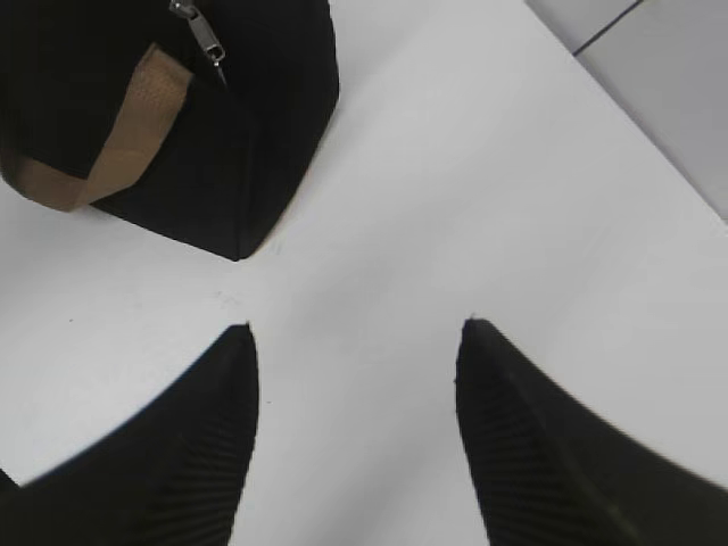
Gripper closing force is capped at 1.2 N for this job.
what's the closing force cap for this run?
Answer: The closing force is capped at 1.2 N.
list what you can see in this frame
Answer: A black bag with a tan strap and a zipper pull, on a white surface, with two dark gripper fingers at the bottom.
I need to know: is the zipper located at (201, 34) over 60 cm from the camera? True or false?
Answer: False
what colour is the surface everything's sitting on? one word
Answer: White
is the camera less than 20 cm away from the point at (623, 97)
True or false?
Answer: False
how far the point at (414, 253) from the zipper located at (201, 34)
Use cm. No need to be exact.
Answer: About 25 cm
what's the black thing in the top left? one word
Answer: Bag
